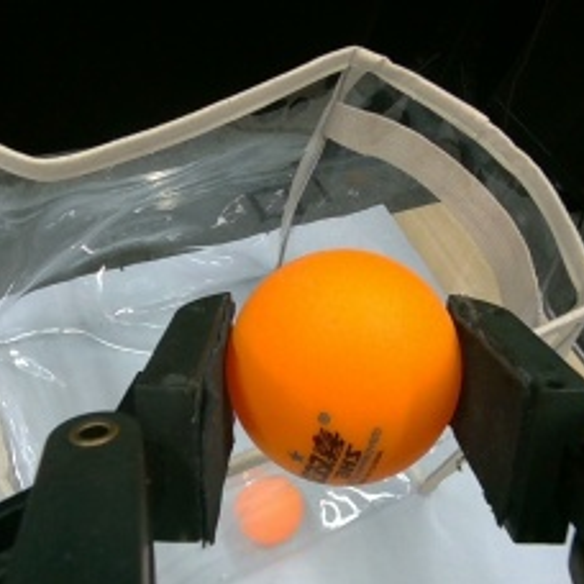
Work out how far the orange ball at column 270, row 505 is from the camera's viewpoint. Reply in plain English.
Answer:
The z-distance from the camera to the orange ball at column 270, row 505 is 32.9cm.
Estimate the orange ball at column 270, row 505's real width, not how big it looks in the image. Reply in plain English.
Answer:
The span of the orange ball at column 270, row 505 from edge to edge is 4.0cm.
